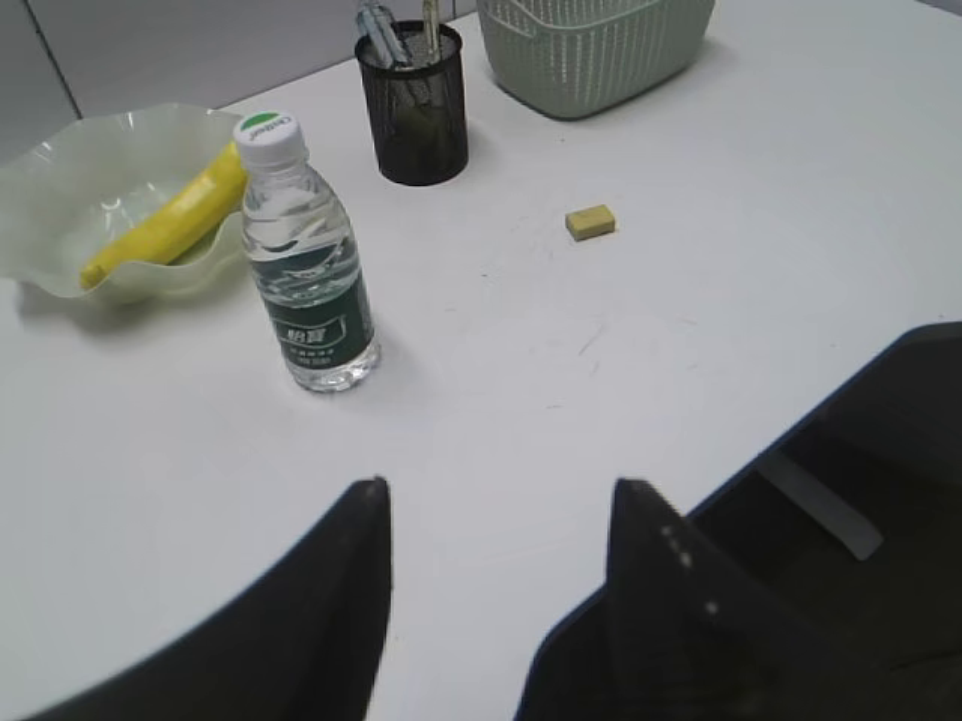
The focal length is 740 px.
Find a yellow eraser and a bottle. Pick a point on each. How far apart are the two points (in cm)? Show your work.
Yellow eraser: pixel (586, 224), depth: about 53.5 cm
Bottle: pixel (298, 236), depth: about 36.8 cm
Offset in the image plane: about 17.0 cm
Depth offset = 53.5 - 36.8 = 16.7 cm
Total distance = sqrt(offset in the image plane^2 + depth offset^2) = sqrt(17.0^2 + 16.7^2) = 23.8 cm
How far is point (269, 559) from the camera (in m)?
0.381
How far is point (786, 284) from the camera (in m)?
0.498
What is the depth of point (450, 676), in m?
0.338
